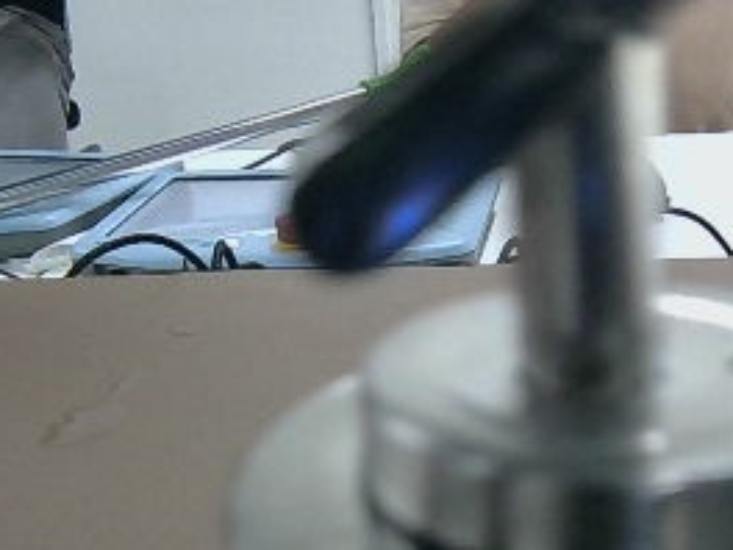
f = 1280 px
### What depth would a depth sensor at the camera report for the spot at 487,115 in cm? Roughly is fine.
approximately 17 centimeters

### Is the spot at 653,415 further away from the camera than the spot at 270,390? (yes/no)
no

### Between the spot at 331,309 and the spot at 334,209, what's closest to the camera?
the spot at 334,209

### depth of the spot at 642,409
Measure in cm. Roughly is fine.
approximately 19 centimeters

### So how far away from us is the spot at 631,215 in this picture in cm? Roughly is fine.
approximately 18 centimeters

### Tell me the distance between the spot at 331,309 and the spot at 653,415. Measure in cm. Roughly is fine.
approximately 41 centimeters

### How much is the distance from the spot at 642,409 to the spot at 270,390 in cm? Roughly is fine.
approximately 33 centimeters

